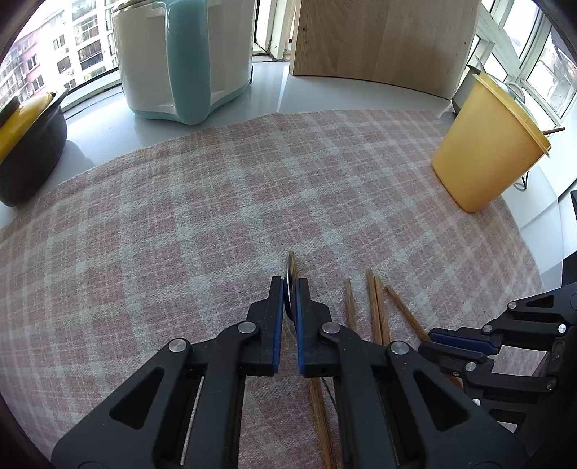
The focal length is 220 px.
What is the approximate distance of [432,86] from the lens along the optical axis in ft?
1.320

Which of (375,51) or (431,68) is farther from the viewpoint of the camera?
(431,68)

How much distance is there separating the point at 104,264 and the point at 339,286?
6.70 inches

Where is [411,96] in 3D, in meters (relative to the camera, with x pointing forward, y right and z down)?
(0.360, 0.259, -0.279)

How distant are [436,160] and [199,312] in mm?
287

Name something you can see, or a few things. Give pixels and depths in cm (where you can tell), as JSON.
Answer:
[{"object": "glossy white bench", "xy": [273, 93], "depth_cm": 25.3}, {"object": "wooden panel", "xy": [382, 39]}, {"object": "pink checked cloth", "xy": [216, 202], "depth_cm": 15.8}]

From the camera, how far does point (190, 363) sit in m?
0.061

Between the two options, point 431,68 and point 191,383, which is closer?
point 191,383

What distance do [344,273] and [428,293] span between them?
0.253ft

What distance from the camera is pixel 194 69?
12.3 cm

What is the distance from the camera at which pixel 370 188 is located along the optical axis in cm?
19.0

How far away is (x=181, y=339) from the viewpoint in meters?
0.067

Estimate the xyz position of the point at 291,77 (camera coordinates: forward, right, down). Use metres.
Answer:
(0.292, 0.003, -0.238)

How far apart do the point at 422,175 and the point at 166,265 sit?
0.863 ft

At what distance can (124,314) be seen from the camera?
0.107 m

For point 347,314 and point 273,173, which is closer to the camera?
point 347,314

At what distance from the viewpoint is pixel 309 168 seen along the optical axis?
187mm

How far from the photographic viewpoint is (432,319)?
0.451 feet
